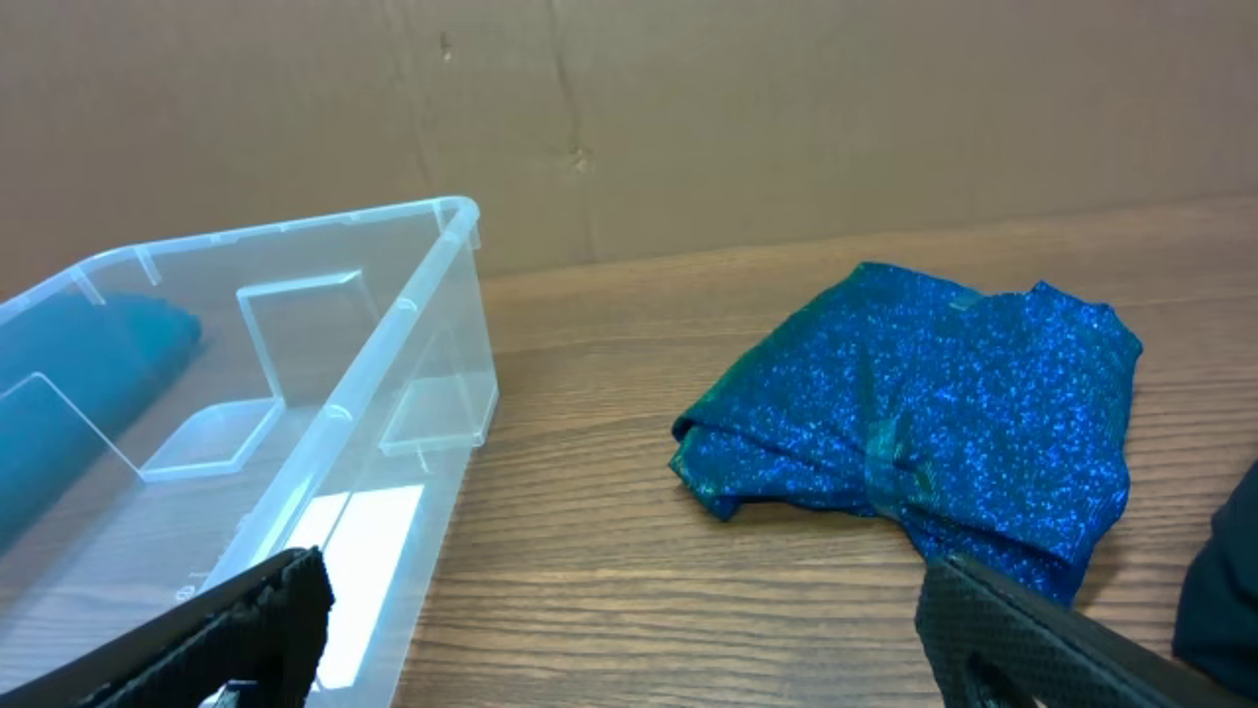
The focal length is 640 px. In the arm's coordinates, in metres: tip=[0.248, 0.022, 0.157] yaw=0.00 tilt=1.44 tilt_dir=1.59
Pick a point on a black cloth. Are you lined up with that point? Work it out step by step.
Black cloth: pixel (1215, 622)
Going straight down, the gripper lands: below the picture
Error right in the picture ≈ 0.193 m
Error up in the picture ≈ 0.082 m
Picture right, in the arm's axes = (cos(yaw), sin(yaw)) = (cos(0.00), sin(0.00)) = (1.000, 0.000)
Picture up, in the arm's axes = (-sin(yaw), cos(yaw)) = (0.000, 1.000)
Move = error right × picture right + error up × picture up = 0.193 × (1.000, 0.000) + 0.082 × (0.000, 1.000) = (0.193, 0.082) m
New position = tip + move = (0.248, 0.022) + (0.193, 0.082) = (0.441, 0.104) m
Length of the move = √(0.193² + 0.082²) = 0.210 m
Lined up (within 0.02 m)? 0.210 ≥ 0.02, so no
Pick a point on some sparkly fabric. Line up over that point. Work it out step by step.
Sparkly fabric: pixel (924, 410)
Going straight down, the gripper lands: below the picture
Error right in the picture ≈ 0.131 m
Error up in the picture ≈ 0.193 m
Picture right, in the arm's axes = (cos(yaw), sin(yaw)) = (cos(0.00), sin(0.00)) = (1.000, 0.000)
Picture up, in the arm's axes = (-sin(yaw), cos(yaw)) = (0.000, 1.000)
Move = error right × picture right + error up × picture up = 0.131 × (1.000, 0.000) + 0.193 × (0.000, 1.000) = (0.131, 0.193) m
New position = tip + move = (0.248, 0.022) + (0.131, 0.193) = (0.379, 0.215) m
Length of the move = √(0.131² + 0.193²) = 0.233 m
Already lined up (within 0.02 m)? 0.233 ≥ 0.02, so no
